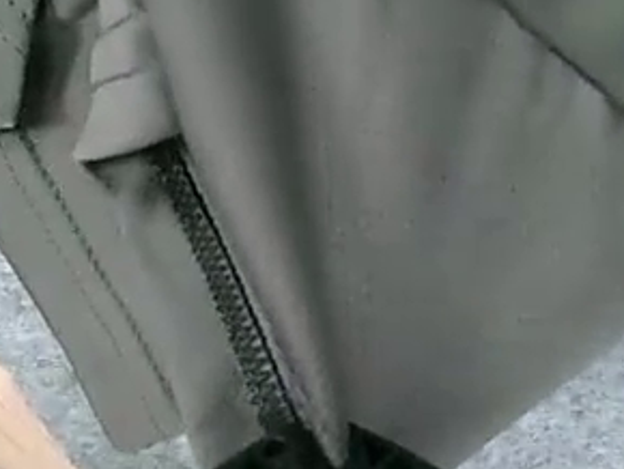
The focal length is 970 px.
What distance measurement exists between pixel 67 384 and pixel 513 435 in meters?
0.107

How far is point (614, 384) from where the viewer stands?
0.219 m

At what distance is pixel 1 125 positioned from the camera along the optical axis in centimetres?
21.0

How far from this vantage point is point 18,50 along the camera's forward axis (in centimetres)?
20.5

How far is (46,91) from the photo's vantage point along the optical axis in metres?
0.210

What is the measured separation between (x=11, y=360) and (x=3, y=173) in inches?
1.86

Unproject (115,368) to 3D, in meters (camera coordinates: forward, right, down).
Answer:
(0.231, -0.046, 0.031)

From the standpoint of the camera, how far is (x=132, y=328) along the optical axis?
226mm

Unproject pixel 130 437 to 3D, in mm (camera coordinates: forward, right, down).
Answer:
(238, -44, 49)

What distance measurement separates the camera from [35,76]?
20.9cm

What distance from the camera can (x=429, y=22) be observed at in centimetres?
18.4

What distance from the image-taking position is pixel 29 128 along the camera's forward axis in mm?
214

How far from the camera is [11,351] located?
0.779 feet

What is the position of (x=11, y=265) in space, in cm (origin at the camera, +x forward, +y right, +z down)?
(22.7, -6.7, 0.7)
